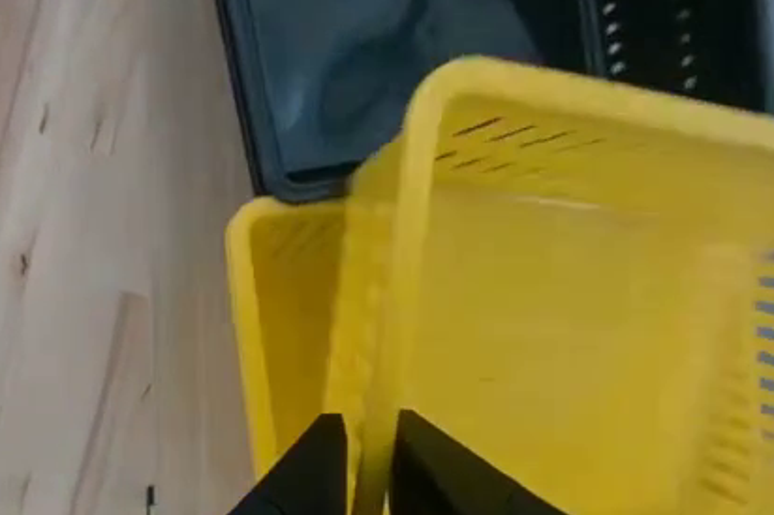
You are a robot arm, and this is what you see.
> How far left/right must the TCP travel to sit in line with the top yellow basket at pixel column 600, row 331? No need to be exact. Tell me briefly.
Around 8 centimetres to the right.
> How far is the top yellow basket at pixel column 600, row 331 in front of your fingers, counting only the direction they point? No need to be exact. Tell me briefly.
Roughly 7 centimetres.
